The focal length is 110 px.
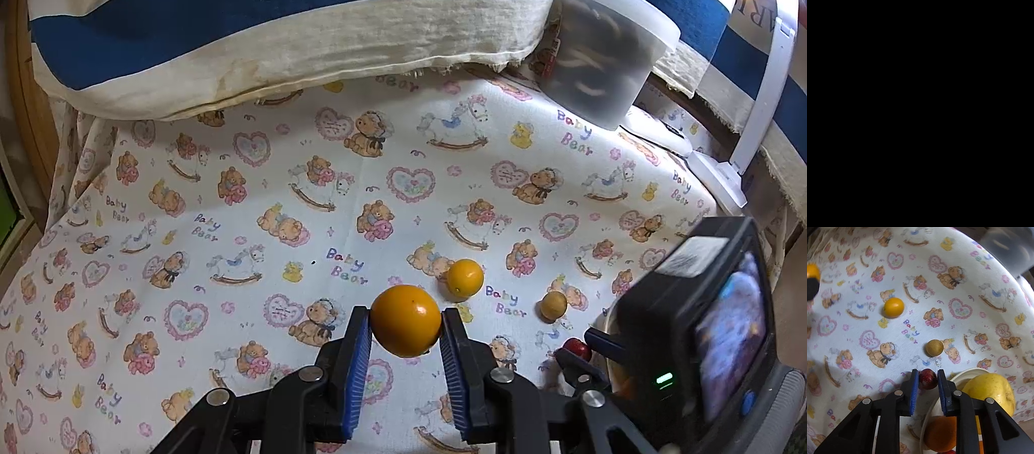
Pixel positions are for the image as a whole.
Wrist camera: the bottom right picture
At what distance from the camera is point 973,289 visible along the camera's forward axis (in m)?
0.113

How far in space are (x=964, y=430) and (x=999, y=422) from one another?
3.1 centimetres

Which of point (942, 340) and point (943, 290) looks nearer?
point (943, 290)

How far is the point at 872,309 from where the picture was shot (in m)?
0.148

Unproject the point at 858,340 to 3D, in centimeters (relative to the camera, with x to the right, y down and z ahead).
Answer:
(-8.0, -0.1, 12.2)

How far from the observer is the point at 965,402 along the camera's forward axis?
62mm

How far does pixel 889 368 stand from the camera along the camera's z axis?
125mm

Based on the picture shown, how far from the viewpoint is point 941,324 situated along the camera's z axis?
172mm

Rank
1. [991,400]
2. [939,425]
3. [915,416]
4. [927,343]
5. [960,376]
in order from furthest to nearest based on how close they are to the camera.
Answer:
1. [927,343]
2. [960,376]
3. [915,416]
4. [939,425]
5. [991,400]

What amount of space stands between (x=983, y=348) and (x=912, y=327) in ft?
0.415

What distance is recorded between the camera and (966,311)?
0.464 feet

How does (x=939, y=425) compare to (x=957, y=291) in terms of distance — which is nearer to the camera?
(x=939, y=425)

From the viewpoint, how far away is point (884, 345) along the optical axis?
5.31 inches

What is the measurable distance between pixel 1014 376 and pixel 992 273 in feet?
0.684

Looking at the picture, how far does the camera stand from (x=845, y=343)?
113 millimetres

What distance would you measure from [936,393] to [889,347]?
0.292 ft

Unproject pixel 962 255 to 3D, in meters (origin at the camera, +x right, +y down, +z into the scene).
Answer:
(0.045, -0.099, 0.089)

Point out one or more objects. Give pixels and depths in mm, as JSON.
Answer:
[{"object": "brownish round fruit", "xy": [934, 347], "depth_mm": 142}, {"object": "white bowl", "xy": [962, 372], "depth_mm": 130}, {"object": "orange", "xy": [940, 433], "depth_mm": 75}, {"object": "small dark red fruit", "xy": [928, 379], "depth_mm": 113}, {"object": "yellow pear-like fruit", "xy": [990, 392], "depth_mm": 82}, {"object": "smaller yellow fruit", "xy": [893, 307], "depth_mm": 140}]
